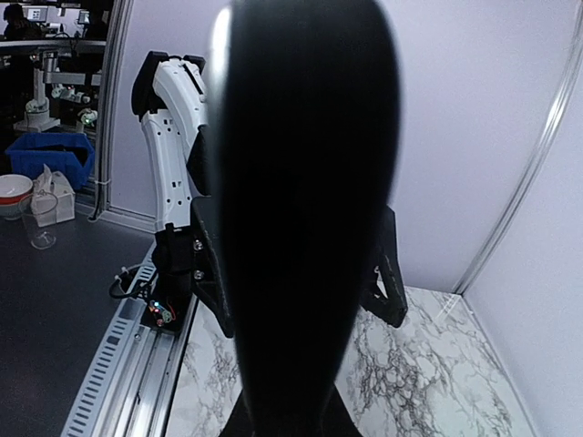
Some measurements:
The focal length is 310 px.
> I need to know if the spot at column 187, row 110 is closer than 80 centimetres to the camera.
yes
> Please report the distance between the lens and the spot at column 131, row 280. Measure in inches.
21.1
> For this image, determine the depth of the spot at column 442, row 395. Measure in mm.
477
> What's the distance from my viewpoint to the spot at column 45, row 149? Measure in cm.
68.1
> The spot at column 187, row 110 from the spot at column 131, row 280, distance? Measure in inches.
13.8
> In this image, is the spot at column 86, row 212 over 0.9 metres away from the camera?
no
